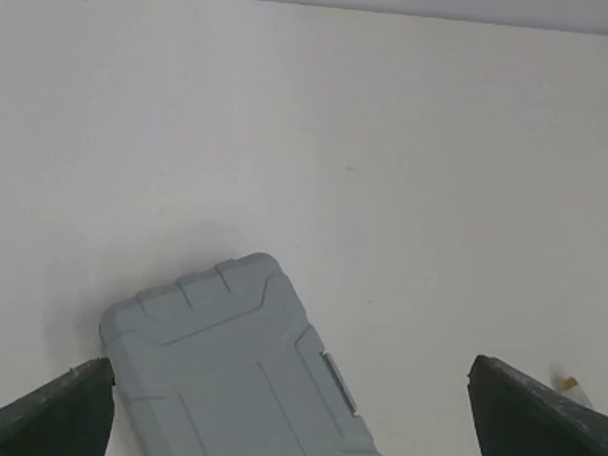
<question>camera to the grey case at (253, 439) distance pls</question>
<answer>About 34.1 cm.</answer>
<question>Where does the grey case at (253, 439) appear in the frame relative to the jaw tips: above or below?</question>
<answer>Below.</answer>
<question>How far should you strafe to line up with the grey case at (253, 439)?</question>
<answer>1.8 cm left.</answer>
